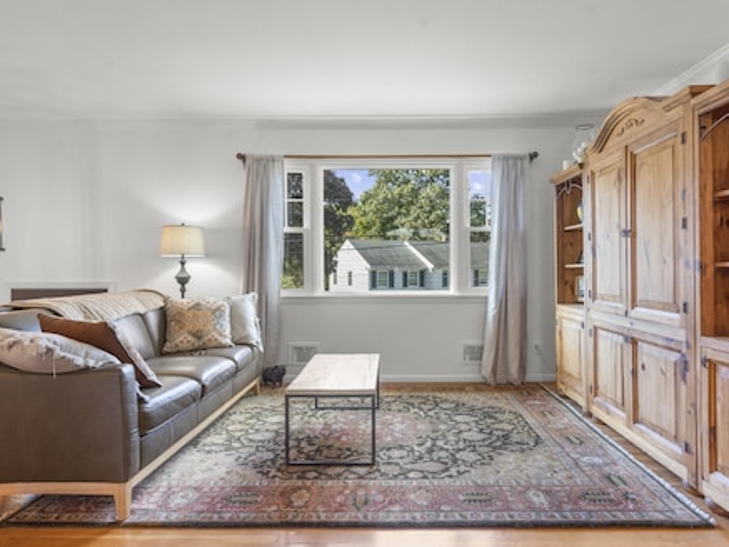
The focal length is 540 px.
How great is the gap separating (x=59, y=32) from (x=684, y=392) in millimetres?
4013

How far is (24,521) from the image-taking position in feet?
7.94

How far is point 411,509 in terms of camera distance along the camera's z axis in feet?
7.86

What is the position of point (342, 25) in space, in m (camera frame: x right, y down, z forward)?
(-0.12, -1.44, 3.11)

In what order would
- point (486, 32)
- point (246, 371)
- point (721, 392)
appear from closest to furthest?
point (721, 392)
point (486, 32)
point (246, 371)

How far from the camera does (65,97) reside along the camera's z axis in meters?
4.54

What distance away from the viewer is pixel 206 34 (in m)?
3.28

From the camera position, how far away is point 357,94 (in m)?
4.31

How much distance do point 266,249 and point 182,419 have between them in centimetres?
226

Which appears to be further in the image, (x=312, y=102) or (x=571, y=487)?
(x=312, y=102)

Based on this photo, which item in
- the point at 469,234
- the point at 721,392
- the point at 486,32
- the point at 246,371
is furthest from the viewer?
the point at 469,234

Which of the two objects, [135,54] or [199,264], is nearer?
[135,54]

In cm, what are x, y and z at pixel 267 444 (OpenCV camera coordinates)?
(-58, 104, 332)

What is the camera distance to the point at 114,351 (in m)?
2.70

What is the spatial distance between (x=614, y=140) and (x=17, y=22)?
3617mm

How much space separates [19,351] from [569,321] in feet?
11.8

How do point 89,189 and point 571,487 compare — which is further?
point 89,189

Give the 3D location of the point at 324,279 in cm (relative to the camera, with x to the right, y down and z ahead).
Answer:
(-38, 6, 522)

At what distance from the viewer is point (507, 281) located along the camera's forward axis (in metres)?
4.82

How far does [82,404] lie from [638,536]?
2398mm

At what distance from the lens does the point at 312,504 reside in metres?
2.48

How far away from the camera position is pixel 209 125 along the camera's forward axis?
514cm

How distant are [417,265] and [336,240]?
0.83 meters
